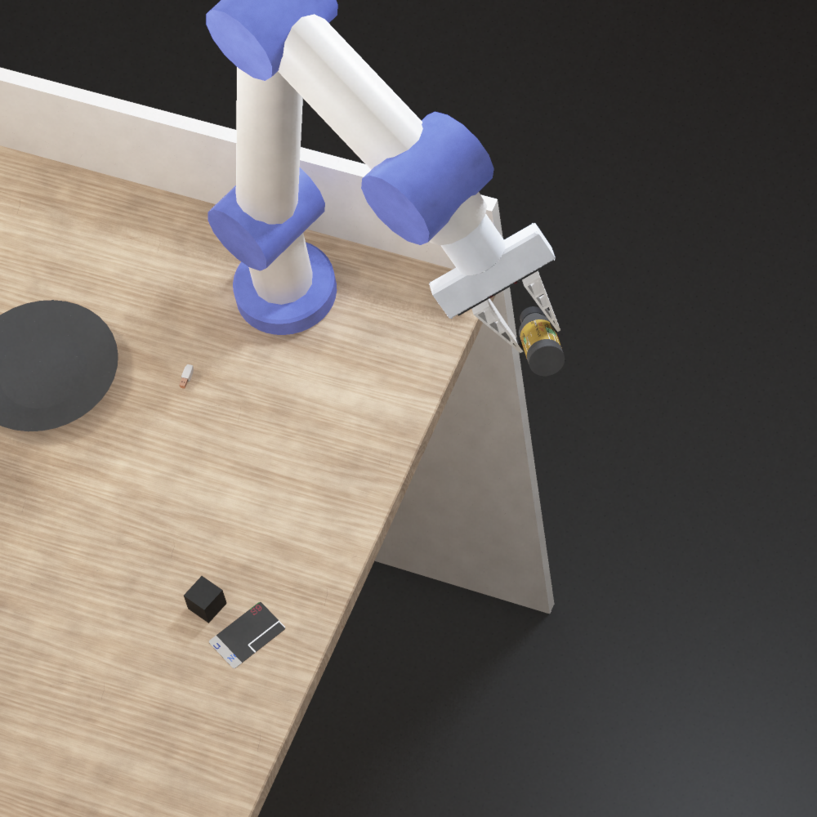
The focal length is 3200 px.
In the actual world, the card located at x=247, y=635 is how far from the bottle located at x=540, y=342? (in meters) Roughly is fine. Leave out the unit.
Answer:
0.6
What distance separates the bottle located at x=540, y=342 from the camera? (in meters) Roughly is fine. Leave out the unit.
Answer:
3.8
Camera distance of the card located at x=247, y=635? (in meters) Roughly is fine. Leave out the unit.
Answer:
4.1
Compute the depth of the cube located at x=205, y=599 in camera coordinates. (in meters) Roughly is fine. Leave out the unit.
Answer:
4.1
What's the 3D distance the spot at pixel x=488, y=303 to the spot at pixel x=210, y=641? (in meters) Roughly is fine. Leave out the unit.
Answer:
0.6
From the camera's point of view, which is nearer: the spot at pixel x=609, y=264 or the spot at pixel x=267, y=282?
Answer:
spot at pixel x=267, y=282
